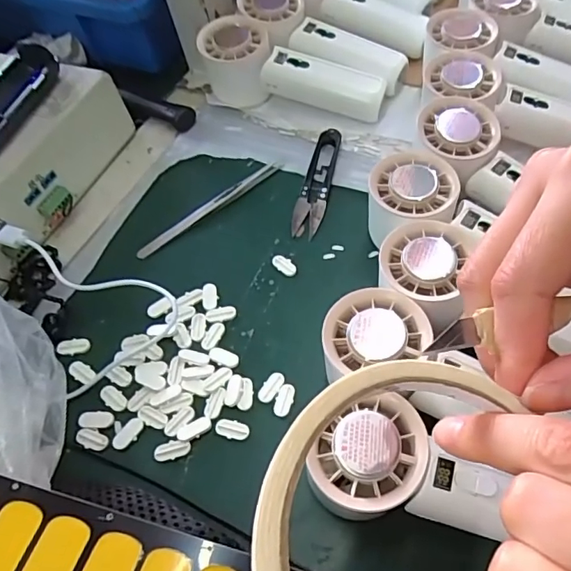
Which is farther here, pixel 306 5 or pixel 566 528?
pixel 306 5

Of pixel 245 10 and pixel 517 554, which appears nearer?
pixel 517 554

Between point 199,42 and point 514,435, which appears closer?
point 514,435

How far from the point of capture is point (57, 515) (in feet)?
0.647

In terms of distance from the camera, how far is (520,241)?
14.2 cm

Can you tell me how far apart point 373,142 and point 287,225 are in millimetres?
106

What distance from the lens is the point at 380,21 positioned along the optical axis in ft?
1.509

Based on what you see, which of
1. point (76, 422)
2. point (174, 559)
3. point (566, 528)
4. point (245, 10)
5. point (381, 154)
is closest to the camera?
point (566, 528)

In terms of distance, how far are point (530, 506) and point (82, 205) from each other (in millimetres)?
391

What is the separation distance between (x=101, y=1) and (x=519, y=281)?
461 millimetres

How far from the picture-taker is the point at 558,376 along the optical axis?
0.132m

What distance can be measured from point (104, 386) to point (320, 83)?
285 mm

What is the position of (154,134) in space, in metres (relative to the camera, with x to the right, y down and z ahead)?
(-0.110, -0.130, 0.456)

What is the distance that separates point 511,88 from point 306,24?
191mm

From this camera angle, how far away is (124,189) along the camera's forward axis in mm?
428

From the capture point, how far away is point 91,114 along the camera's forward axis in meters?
0.420

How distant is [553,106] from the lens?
14.11 inches

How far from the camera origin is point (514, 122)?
367 mm

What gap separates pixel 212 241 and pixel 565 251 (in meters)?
0.285

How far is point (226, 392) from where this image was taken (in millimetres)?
312

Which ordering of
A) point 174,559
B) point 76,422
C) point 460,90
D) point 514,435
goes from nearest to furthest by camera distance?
point 514,435 → point 174,559 → point 76,422 → point 460,90

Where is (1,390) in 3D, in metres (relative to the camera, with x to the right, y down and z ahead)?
(-0.116, 0.044, 0.225)

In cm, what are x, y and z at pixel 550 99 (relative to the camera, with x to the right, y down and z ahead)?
(20.0, -14.0, 36.4)
